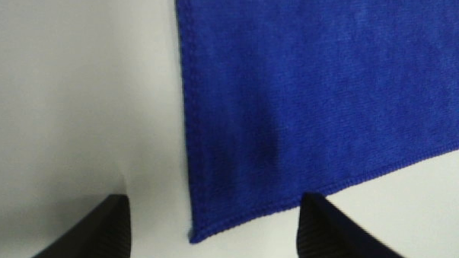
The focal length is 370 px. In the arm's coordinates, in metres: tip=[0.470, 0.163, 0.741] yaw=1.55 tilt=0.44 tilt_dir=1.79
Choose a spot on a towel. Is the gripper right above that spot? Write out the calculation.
Towel: at (320, 59)
Where the gripper would land: (193, 199)
Gap right in the picture ~ 0.056 m
Gap up in the picture ~ 0.048 m
Picture right, in the arm's axes = (cos(yaw), sin(yaw)) = (cos(1.55), sin(1.55)) = (0.021, 1.000)
Picture up, in the arm's axes = (-sin(yaw), cos(yaw)) = (-1.000, 0.021)
Move = gap right * picture right + gap up * picture up = 0.056 * (0.021, 1.000) + 0.048 * (-1.000, 0.021) = (-0.047, 0.057) m
Target = tip + move = (0.470, 0.163) + (-0.047, 0.057) = (0.423, 0.220) m
Distance to move = sqrt((-0.047)**2 + 0.057**2) = 0.074 m
Lined up (within 0.02 m)? 0.074 >= 0.02, so no
